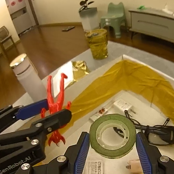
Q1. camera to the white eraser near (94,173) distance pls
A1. 20cm

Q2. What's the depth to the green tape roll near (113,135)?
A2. 26cm

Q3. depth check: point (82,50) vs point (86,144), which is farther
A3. point (82,50)

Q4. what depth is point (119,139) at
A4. 25cm

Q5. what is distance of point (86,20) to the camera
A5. 201cm

